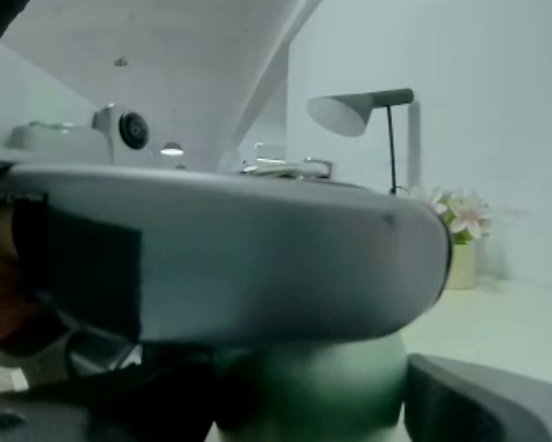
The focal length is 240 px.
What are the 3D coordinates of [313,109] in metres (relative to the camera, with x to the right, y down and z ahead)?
(0.086, -0.271, 0.562)

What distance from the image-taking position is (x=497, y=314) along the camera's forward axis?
0.233m

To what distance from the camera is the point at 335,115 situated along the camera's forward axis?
1.796ft

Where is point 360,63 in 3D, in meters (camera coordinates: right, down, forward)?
(0.315, -0.621, 0.840)

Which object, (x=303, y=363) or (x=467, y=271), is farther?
(x=467, y=271)

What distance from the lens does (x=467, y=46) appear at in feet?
1.379

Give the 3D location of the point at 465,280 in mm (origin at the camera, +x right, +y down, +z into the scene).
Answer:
(320, 99, 337)

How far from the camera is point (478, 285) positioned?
34.6 cm

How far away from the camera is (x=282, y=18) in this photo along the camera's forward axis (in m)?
1.603

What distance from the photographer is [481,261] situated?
0.418 meters

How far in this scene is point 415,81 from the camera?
59.2 centimetres

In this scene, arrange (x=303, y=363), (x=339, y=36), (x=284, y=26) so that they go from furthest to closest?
(x=284, y=26), (x=339, y=36), (x=303, y=363)

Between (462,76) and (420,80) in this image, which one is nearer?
(462,76)

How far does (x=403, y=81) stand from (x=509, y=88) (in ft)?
1.111

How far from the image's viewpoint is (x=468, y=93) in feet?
1.440

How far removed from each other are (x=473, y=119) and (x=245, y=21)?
12.122ft

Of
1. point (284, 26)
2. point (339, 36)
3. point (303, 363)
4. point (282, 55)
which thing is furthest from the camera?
point (282, 55)

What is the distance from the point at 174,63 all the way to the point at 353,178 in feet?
12.904

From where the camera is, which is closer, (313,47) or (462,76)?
(462,76)

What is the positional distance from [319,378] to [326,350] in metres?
0.010

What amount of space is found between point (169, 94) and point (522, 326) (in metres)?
4.996

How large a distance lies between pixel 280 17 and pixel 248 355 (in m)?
2.281

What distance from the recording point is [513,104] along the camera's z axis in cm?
34.0
